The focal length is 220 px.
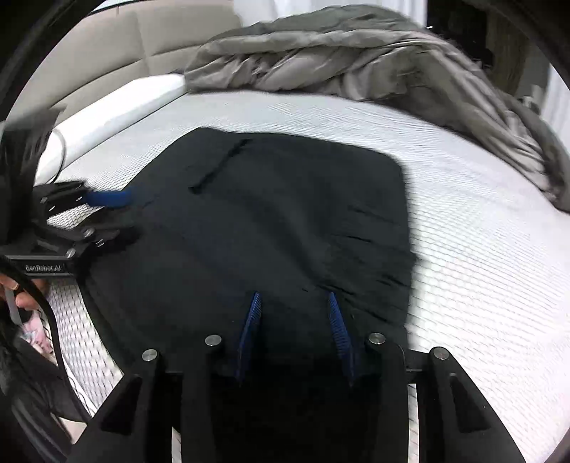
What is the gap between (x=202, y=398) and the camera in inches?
1.76

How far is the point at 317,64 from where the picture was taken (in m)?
0.457

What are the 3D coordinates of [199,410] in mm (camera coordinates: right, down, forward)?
(-24, 42, 41)

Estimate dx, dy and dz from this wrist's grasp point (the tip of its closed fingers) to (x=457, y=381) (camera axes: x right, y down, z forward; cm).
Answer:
(5.3, 0.8, -8.4)

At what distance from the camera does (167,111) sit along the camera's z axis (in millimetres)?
517

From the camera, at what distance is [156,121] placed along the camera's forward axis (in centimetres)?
45.8

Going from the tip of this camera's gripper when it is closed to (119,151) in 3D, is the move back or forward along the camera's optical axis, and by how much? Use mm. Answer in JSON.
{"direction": "forward", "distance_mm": 222}

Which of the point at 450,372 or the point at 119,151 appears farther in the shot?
the point at 119,151

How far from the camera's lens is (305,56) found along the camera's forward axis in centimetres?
43.8

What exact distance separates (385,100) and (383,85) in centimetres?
6.1

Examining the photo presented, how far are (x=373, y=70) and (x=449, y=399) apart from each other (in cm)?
66.9

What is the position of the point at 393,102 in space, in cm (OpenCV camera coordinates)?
(30.3, -42.4, 50.8)

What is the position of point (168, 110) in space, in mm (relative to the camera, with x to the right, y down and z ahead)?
(-397, -429, 527)

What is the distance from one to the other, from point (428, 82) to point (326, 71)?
29.1 centimetres

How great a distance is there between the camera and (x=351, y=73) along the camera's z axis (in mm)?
465

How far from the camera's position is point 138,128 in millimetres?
443

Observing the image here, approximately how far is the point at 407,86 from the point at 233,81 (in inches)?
21.20

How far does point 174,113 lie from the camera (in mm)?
491

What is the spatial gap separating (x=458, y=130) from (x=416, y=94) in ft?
0.532

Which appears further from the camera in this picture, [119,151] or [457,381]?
[119,151]

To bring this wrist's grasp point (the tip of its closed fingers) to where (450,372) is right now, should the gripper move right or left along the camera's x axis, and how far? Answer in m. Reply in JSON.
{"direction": "right", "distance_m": 0.051}

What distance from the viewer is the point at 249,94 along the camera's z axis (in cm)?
56.0

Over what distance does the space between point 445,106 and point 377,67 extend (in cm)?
21.9
